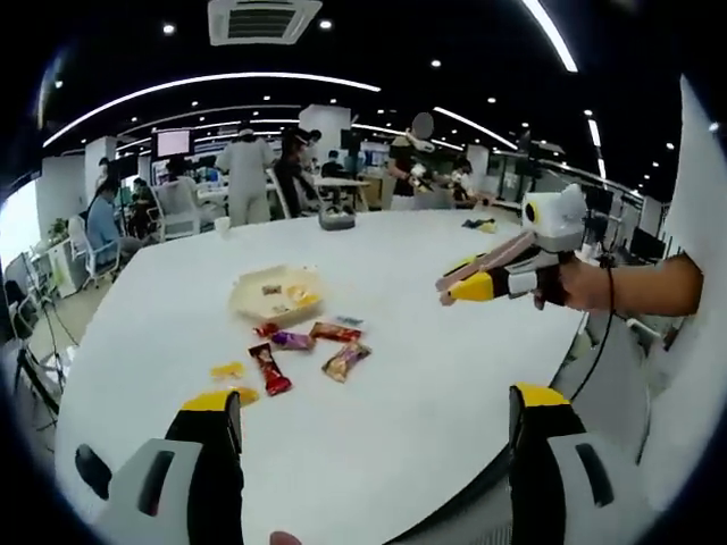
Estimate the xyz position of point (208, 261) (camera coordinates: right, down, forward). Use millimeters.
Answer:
(-518, -54, 643)

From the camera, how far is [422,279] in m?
0.632

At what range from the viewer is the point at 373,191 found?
14.905ft

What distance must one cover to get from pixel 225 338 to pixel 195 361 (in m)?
0.075

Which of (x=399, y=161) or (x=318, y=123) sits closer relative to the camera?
(x=399, y=161)

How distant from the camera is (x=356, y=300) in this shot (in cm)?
52.3

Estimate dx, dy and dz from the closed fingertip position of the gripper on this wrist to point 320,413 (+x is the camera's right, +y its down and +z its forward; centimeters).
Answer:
(-6.2, 12.5, 14.9)

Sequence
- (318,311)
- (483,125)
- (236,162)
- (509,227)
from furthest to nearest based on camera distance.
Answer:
(483,125) → (236,162) → (509,227) → (318,311)

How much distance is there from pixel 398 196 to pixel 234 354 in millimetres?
1571

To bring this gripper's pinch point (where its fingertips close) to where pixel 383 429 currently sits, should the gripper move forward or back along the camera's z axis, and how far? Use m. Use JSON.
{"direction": "forward", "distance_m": 0.135}

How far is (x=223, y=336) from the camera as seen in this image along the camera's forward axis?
37.4 centimetres

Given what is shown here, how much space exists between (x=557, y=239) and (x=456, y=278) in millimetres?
132

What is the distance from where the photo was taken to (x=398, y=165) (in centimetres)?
158.2

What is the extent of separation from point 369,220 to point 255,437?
1.067 m

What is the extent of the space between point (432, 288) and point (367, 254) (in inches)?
10.20

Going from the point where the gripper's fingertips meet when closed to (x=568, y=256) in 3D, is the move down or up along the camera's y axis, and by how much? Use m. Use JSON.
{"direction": "up", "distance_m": 0.077}

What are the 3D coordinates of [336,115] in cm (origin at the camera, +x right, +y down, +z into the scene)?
(-80.1, -385.3, 470.3)

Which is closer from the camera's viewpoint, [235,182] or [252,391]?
[252,391]

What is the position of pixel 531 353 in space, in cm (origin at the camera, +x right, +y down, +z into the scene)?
(31.8, 14.9, 38.4)

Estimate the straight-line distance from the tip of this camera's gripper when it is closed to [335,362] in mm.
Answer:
234

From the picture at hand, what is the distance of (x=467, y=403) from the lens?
0.969 ft

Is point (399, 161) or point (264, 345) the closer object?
point (264, 345)

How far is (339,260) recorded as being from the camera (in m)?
0.706

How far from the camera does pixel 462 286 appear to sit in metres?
0.248

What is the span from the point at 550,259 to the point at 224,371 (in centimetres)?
45.1

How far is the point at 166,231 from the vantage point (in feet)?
5.194

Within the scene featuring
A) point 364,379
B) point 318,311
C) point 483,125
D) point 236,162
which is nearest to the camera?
point 364,379
